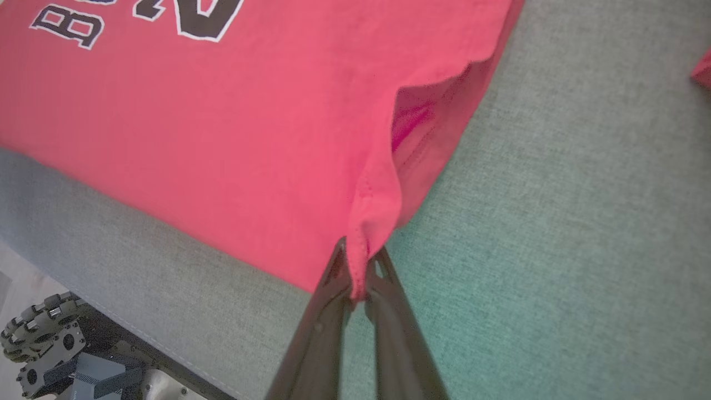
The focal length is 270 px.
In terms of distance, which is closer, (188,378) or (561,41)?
(561,41)

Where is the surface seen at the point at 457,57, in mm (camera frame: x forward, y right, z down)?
(122, 45, -74)

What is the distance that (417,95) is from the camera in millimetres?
118

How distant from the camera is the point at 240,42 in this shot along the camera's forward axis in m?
0.149

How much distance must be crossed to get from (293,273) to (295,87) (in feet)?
0.313

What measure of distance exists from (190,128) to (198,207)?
0.146 feet

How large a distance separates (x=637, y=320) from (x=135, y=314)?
27.4 centimetres

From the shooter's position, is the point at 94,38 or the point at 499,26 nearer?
the point at 499,26

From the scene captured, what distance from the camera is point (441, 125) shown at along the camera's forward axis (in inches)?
4.92

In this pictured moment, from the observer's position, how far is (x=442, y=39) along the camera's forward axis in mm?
127

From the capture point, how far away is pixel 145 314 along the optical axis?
0.570 ft

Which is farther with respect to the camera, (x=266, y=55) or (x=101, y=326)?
(x=101, y=326)

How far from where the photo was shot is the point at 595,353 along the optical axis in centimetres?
11.3

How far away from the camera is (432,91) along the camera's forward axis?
11.9 centimetres

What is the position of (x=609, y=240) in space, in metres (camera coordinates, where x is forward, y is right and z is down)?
(0.114, 0.109, 0.008)

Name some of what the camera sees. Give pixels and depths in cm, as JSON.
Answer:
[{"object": "garment", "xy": [222, 139], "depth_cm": 14.7}]

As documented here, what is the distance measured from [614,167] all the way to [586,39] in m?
0.062

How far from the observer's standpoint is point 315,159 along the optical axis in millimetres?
135
